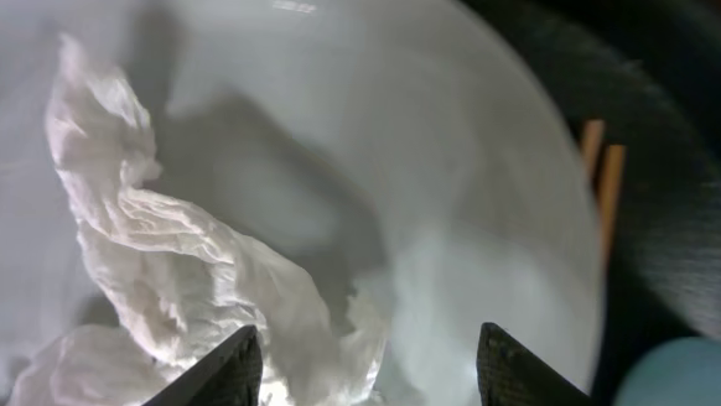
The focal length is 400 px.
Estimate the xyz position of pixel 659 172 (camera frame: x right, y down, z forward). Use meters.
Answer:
(0.108, -0.011, 0.140)

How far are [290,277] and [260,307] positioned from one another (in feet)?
0.040

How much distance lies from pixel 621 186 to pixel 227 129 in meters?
0.134

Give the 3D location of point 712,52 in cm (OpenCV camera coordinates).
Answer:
(11.1, -4.8, 12.3)

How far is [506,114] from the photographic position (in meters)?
0.130

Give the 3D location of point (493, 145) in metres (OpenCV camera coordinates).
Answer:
(0.044, -0.019, 0.130)

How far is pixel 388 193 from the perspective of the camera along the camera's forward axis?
127 millimetres

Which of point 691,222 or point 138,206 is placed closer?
point 138,206

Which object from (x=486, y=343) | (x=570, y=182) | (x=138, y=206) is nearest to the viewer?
(x=486, y=343)

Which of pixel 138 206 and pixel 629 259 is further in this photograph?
pixel 629 259

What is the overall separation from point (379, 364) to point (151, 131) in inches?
3.89

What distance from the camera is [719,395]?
10.9 centimetres

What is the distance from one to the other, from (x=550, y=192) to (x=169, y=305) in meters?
0.125

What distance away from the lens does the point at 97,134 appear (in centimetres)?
10.7

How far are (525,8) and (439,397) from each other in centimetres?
13.1

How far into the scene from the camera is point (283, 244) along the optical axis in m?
0.125

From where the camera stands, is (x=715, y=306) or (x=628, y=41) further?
(x=715, y=306)

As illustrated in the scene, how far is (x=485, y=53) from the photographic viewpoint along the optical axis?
0.126 m

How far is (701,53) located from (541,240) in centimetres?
7.7

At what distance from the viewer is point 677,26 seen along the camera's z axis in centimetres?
12.0

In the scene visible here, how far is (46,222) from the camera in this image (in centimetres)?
11.4

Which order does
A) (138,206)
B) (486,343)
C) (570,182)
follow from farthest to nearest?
1. (570,182)
2. (138,206)
3. (486,343)

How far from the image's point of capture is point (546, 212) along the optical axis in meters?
0.135
